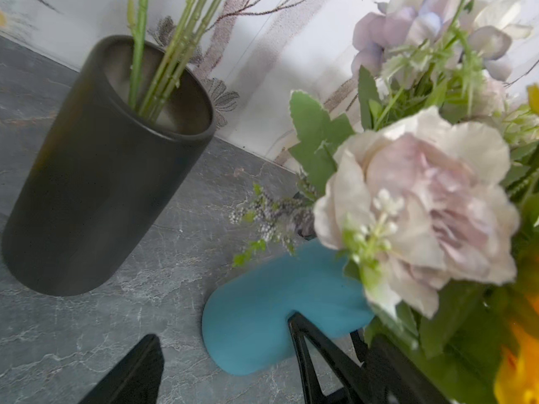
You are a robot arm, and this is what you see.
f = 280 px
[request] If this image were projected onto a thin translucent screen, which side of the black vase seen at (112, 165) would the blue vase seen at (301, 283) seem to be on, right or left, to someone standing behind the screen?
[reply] left
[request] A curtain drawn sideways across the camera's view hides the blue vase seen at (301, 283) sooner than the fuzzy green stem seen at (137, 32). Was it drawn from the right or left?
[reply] right
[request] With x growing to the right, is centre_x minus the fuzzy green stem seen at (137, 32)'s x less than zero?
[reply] no
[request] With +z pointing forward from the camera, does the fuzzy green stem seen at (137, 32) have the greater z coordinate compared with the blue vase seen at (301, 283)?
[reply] no
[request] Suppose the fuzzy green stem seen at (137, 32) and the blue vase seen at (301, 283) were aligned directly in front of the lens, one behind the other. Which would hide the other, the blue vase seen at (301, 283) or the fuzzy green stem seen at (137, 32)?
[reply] the fuzzy green stem
